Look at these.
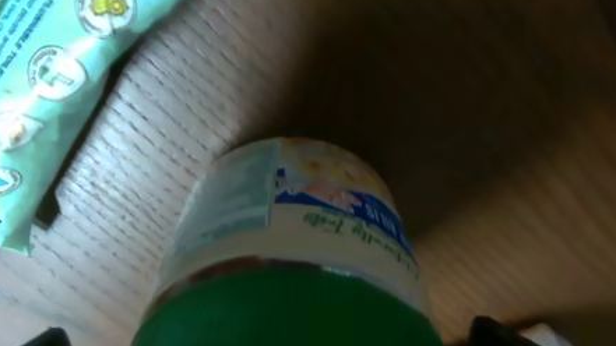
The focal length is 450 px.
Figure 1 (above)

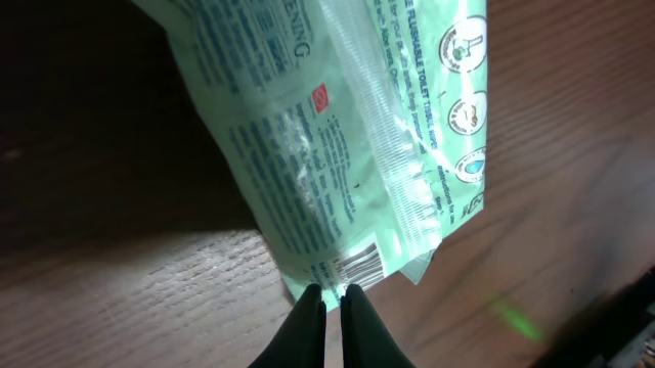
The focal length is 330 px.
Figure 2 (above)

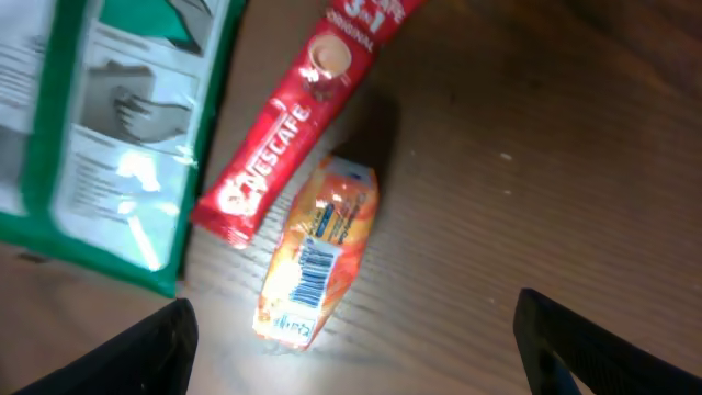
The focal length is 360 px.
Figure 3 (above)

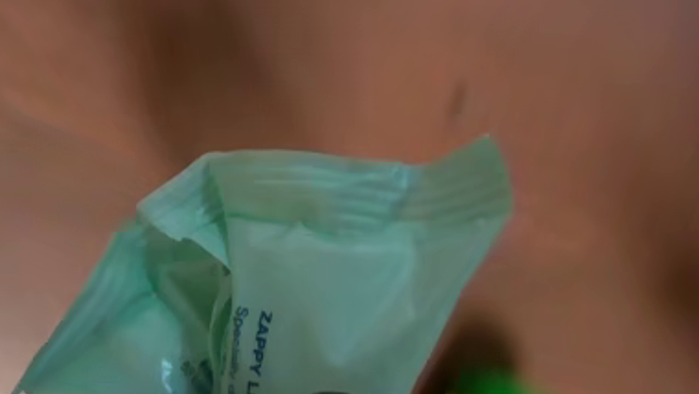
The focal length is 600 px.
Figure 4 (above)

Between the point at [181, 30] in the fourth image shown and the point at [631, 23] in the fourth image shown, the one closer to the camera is the point at [181, 30] in the fourth image shown.
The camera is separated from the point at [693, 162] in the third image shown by 165mm.
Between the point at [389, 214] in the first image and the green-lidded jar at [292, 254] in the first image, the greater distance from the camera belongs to the point at [389, 214] in the first image.
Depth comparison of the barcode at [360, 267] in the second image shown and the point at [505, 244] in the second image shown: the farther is the point at [505, 244] in the second image shown.
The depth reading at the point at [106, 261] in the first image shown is 155mm.
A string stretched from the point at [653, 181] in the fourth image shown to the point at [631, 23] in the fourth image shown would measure 125mm.
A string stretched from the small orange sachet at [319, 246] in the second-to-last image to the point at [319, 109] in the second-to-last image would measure 66mm.
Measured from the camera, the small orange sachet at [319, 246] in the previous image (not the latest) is 136mm away.
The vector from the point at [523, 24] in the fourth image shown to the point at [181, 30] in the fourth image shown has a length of 252mm.
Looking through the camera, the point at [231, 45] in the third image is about 170mm away.
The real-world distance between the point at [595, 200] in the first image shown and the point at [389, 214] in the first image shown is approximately 76mm.
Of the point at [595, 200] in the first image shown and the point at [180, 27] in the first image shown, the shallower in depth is the point at [180, 27] in the first image shown.
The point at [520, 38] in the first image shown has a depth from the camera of 124mm.
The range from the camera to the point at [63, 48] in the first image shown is 91mm.
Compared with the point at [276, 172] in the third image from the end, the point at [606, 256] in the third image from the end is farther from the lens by 195mm.
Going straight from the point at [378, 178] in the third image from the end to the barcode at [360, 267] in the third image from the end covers 27mm.
